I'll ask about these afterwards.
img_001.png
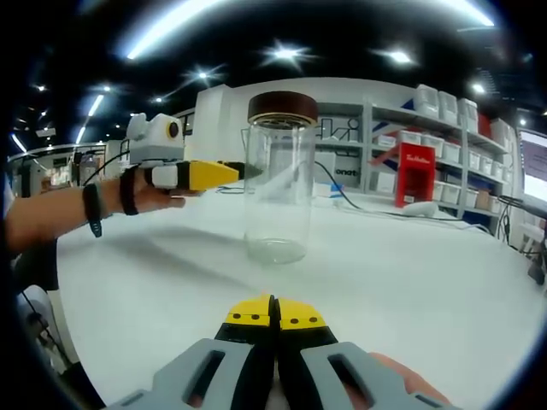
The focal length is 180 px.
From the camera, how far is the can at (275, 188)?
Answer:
Looks like 173 millimeters.
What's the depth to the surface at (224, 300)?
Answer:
It's roughly 123 millimeters from the lens.
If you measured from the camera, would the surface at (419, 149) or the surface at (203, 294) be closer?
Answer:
The surface at (203, 294).
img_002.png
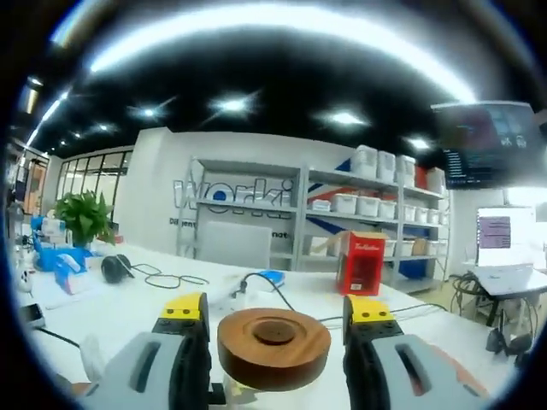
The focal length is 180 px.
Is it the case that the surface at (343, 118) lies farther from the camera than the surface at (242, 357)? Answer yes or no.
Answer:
Yes.
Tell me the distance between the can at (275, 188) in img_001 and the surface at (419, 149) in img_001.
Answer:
approx 676 millimeters
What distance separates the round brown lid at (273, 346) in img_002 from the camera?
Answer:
Close to 86 millimeters.
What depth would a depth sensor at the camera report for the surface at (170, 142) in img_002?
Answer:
Depth: 2657 millimeters.
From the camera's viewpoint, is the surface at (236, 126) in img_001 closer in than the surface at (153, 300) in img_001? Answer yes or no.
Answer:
No.
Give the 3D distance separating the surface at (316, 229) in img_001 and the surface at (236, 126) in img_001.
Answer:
Close to 3173 millimeters.
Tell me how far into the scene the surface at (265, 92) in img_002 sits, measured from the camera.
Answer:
Maybe 2077 millimeters.
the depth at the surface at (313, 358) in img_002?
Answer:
Maybe 76 millimeters.
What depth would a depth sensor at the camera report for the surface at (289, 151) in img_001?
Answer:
I'd say 168 millimeters.
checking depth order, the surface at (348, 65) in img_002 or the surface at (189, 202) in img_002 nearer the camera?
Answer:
The surface at (348, 65) in img_002, it seems.
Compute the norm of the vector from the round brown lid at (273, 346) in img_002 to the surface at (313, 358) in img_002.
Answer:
Roughly 25 millimeters.
